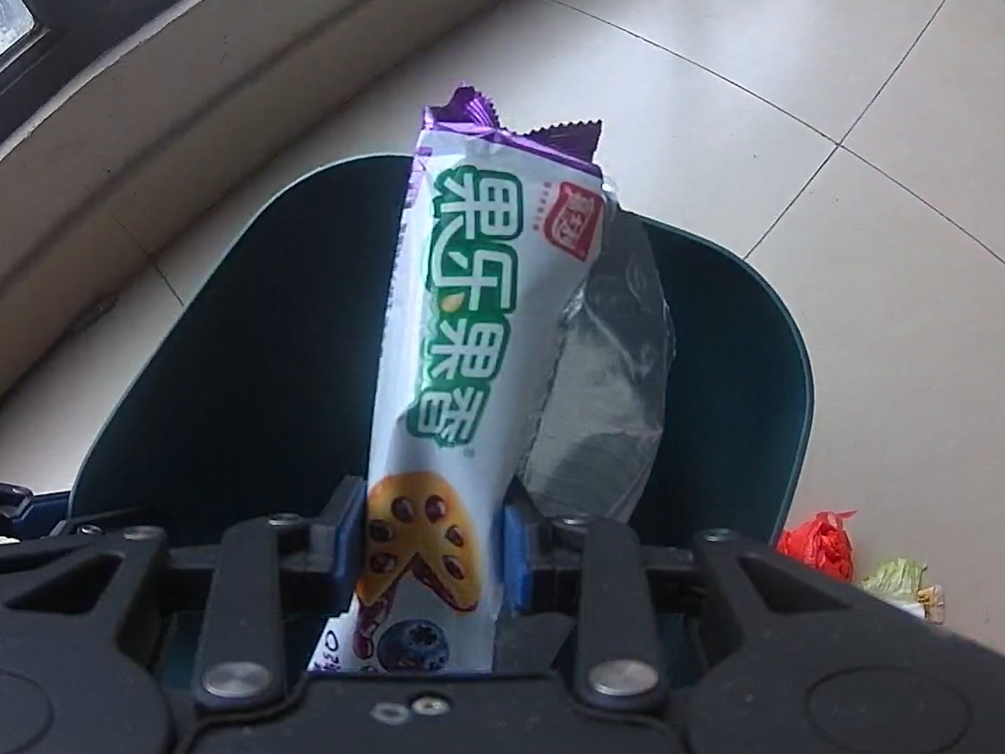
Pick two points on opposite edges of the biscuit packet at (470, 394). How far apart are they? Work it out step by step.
True size ≈ 3.0 cm
Edge pixels: (378, 375), (539, 408)
Size in the image = √((539 - 378)² + (408 - 375)²) = 164 px
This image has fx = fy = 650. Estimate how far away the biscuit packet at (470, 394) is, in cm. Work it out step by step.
Depth = focal length × true size / size in the image = 650 × 3.0 / 164 = 11.9 cm
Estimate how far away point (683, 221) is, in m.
0.522
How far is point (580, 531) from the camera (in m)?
0.095
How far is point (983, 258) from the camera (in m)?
0.434
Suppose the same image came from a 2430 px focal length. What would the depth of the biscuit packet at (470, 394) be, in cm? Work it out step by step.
Depth = focal length × true size / size in the image = 2430 × 3.0 / 164 = 44.5 cm
